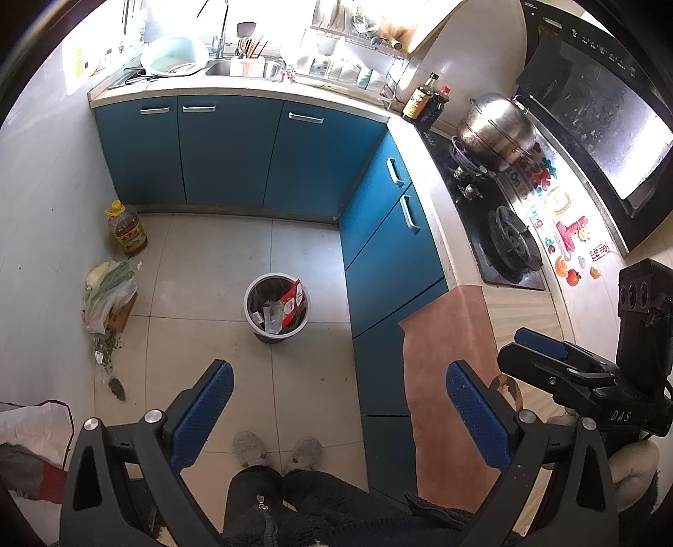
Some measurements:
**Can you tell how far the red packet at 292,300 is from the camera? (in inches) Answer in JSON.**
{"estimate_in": 36.2}

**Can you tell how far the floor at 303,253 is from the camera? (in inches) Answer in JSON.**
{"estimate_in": 52.7}

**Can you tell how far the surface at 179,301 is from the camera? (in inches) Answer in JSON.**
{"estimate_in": 39.8}

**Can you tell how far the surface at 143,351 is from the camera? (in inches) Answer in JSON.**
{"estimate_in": 33.7}

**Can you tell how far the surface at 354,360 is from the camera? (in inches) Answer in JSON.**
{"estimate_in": 42.0}

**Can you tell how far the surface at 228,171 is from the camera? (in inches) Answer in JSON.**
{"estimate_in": 37.5}

